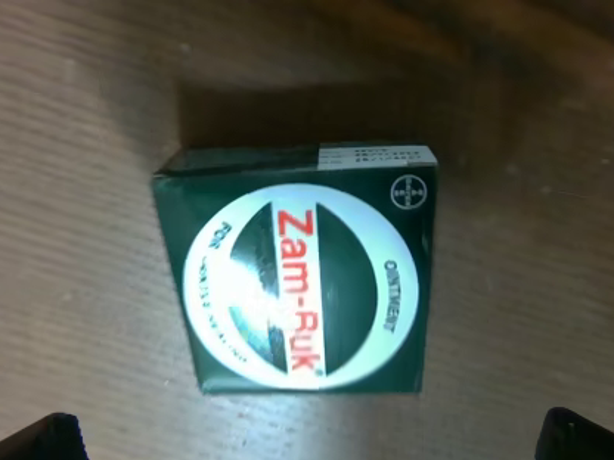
Q: What's the minimum gripper opening that fits around the green box? Reply in plain English.
A: Roughly 5.9 centimetres.
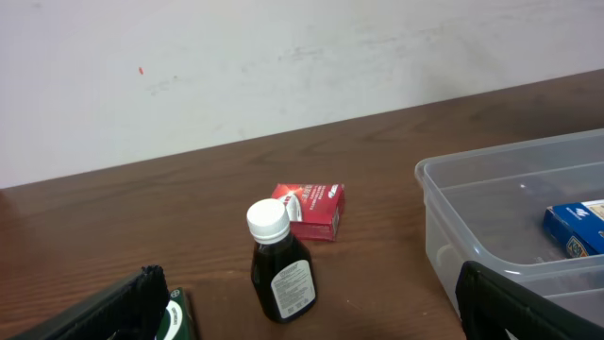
Q: What's the minimum gripper opening that fits around the white cap? Reply in plain English.
A: Roughly 2.9 centimetres.
